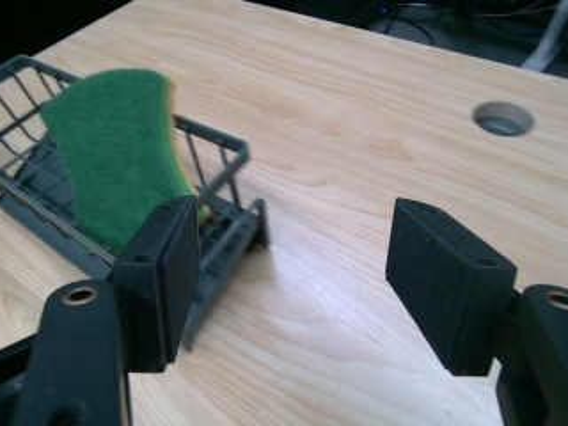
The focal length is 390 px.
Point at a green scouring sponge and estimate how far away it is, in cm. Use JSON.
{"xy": [107, 118], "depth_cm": 20.8}
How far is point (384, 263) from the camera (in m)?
0.27
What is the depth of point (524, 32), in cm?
154.1
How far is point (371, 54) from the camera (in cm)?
42.8
